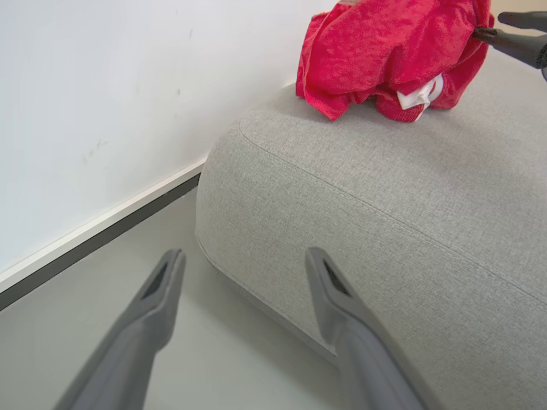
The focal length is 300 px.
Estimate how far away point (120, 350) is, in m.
0.070
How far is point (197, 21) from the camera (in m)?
0.525
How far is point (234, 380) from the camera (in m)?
0.484
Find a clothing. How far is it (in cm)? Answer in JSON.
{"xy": [380, 43], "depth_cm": 31.2}
